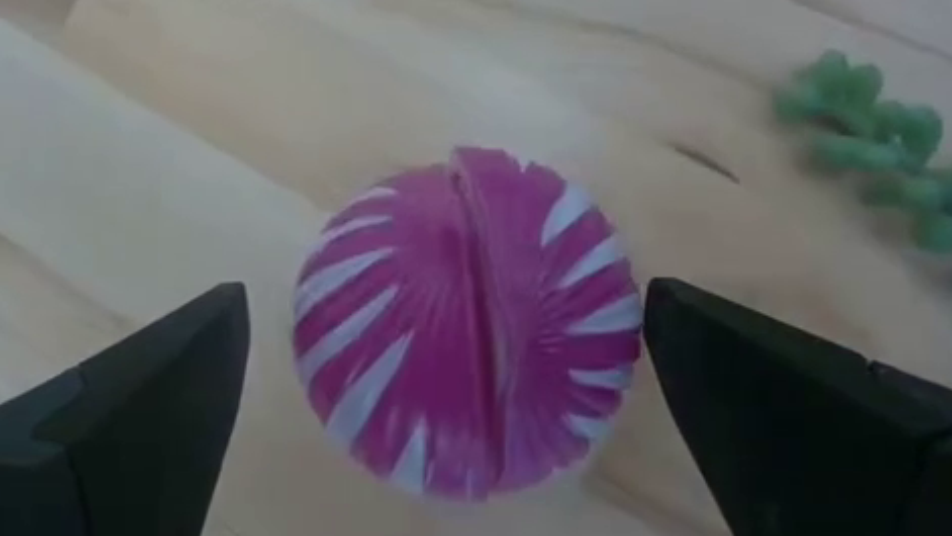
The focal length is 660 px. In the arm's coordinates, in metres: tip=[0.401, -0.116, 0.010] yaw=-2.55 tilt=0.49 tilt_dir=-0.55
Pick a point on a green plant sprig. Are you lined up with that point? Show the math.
Green plant sprig: pixel (908, 156)
Spot straight below the gripper: (450, 304)
Gap right in the image ≈ 0.076 m
Gap up in the image ≈ 0.026 m
Image right, in the arm's axes = (cos(yaw), sin(yaw)) = (cos(-2.55), sin(-2.55)) = (-0.830, -0.558)
Image up, in the arm's axes = (-sin(yaw), cos(yaw)) = (0.558, -0.830)
Move = gap right · image right + gap up · image up = 0.076 · (-0.830, -0.558) + 0.026 · (0.558, -0.830) = (-0.049, -0.064) m
Target = tip + move = (0.401, -0.116) + (-0.049, -0.064) = (0.352, -0.180) m
Length of the move = √((-0.049)² + (-0.064)²) = 0.081 m
Lined up (within 0.02 m)? 0.081 ≥ 0.02, so no
